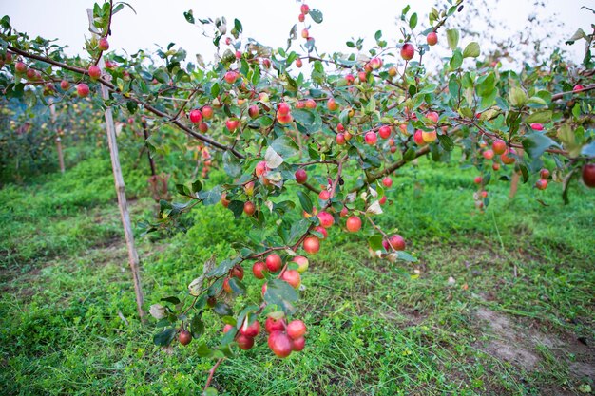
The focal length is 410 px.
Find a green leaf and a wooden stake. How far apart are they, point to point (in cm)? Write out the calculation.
Green leaf: pixel (537, 144), depth ~ 88.9 cm
Wooden stake: pixel (121, 188), depth ~ 179.9 cm
Gap in the image plane ~ 128.1 cm
Depth gap = 179.9 - 88.9 = 91.0 cm
Straight-line distance = sqrt(gap in the image plane**2 + depth gap**2) = sqrt(128.1**2 + 91.0**2) = 157.1 cm
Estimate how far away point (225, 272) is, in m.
1.047
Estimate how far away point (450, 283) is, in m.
2.197
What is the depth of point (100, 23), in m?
1.289
